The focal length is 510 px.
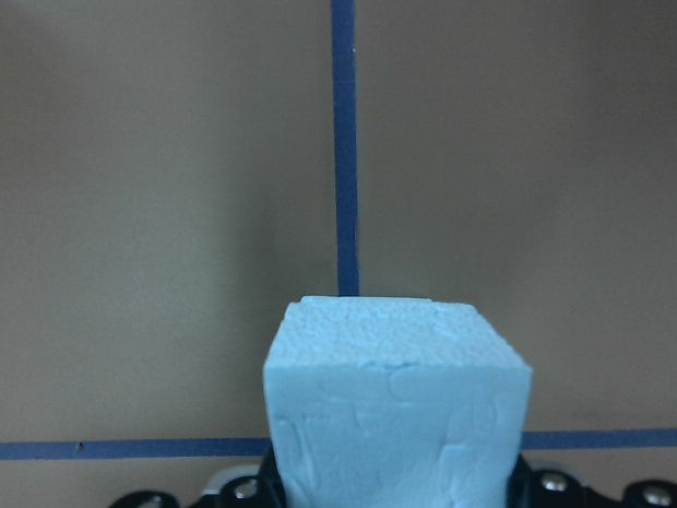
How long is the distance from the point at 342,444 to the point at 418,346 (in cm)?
3.2

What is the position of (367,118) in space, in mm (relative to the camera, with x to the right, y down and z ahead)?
(13, -60, 225)

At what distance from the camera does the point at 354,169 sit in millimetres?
230

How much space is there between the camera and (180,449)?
257 millimetres

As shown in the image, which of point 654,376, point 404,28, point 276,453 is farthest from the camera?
point 654,376

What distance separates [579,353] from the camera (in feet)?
0.790

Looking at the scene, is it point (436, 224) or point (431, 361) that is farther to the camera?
point (436, 224)

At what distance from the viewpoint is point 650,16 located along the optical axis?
0.213 meters

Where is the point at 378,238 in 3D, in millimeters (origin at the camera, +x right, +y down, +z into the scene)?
(19, -7, 235)

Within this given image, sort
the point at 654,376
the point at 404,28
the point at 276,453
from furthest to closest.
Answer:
the point at 654,376 > the point at 404,28 > the point at 276,453

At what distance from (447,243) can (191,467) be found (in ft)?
0.561

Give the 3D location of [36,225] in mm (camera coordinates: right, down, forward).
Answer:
(-142, -13, 240)

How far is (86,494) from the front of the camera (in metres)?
0.264

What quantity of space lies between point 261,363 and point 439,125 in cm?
14.0

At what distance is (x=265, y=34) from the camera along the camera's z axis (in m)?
0.221

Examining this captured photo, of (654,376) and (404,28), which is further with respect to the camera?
(654,376)

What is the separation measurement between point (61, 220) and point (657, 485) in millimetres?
247

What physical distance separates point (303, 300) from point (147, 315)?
77mm

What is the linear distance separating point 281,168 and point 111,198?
0.264 feet

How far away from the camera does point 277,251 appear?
0.238 metres

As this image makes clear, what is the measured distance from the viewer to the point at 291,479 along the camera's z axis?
0.403ft

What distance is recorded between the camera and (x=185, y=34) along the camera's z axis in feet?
0.728

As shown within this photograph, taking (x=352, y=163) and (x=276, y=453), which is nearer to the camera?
(x=276, y=453)
